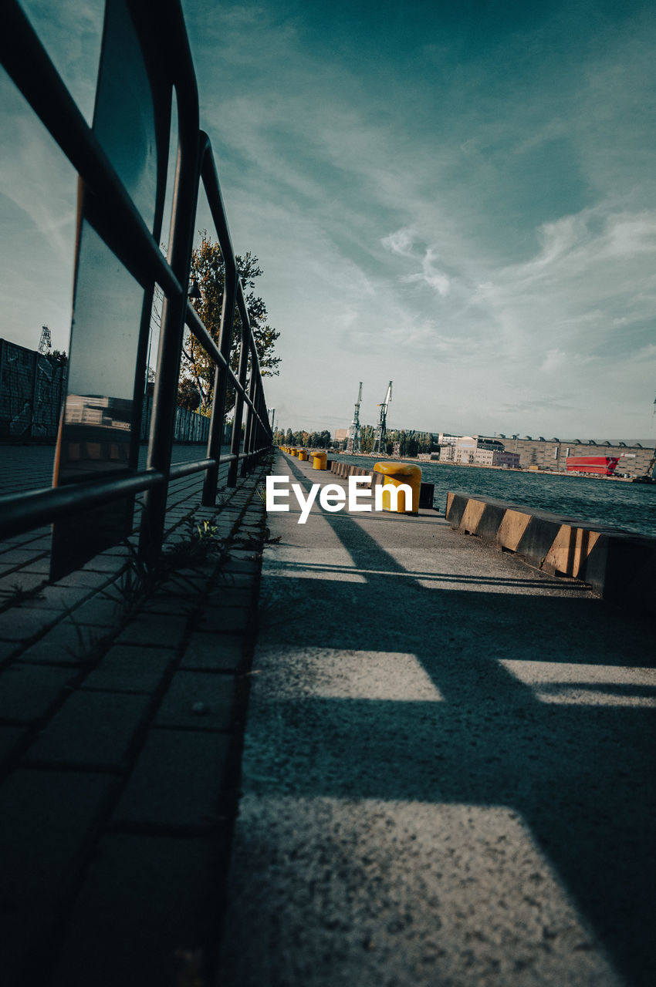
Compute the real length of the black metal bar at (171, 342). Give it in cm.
Around 112.2 centimeters, longest side.
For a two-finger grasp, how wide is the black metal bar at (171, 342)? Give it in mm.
Close to 49 millimeters.
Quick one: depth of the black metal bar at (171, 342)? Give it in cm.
157.8 centimeters from the camera.
